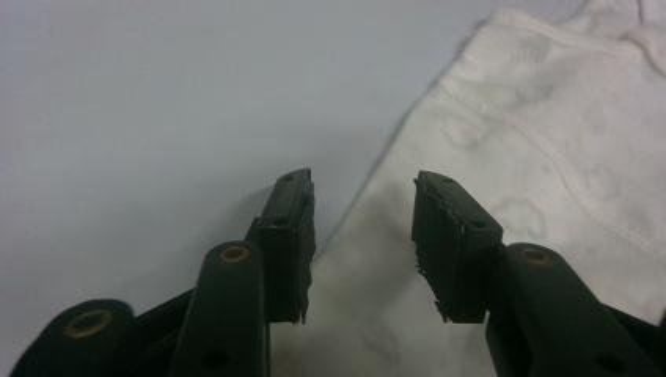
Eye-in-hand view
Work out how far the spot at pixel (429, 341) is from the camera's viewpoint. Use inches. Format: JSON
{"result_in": 3.7}
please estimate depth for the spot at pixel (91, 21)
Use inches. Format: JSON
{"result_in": 5.2}
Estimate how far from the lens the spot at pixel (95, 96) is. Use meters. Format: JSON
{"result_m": 0.117}
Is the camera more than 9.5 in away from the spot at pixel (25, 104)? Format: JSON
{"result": false}
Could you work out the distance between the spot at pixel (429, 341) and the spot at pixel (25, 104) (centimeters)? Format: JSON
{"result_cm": 14.8}
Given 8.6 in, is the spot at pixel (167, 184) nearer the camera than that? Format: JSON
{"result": true}
